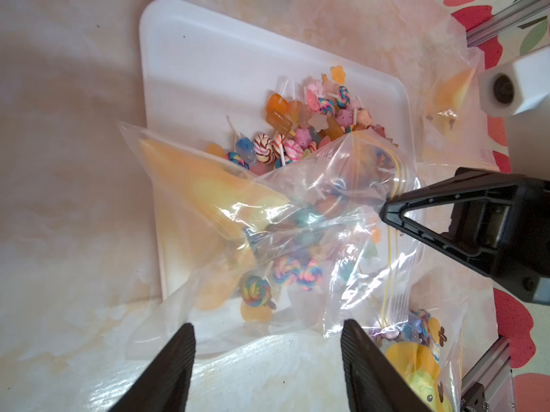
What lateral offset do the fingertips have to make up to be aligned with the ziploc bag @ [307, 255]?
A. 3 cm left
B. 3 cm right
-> B. 3 cm right
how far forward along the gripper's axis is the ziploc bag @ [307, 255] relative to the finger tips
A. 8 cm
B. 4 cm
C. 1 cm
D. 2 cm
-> A. 8 cm
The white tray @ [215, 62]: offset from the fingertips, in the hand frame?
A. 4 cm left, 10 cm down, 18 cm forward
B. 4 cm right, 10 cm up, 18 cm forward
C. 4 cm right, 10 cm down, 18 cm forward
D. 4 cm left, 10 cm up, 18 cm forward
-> D. 4 cm left, 10 cm up, 18 cm forward
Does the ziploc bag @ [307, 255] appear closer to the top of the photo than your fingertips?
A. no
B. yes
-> B. yes
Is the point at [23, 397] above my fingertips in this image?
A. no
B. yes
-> A. no
